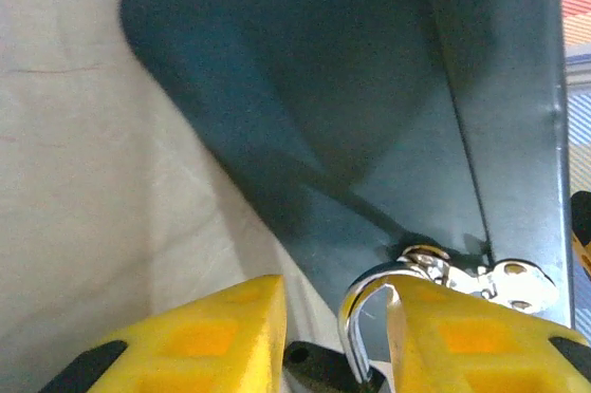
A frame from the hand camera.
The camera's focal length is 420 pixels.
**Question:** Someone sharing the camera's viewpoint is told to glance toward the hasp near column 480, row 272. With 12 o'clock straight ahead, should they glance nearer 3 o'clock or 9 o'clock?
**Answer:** 3 o'clock

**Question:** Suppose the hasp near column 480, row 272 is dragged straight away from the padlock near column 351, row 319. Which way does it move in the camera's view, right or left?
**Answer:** right

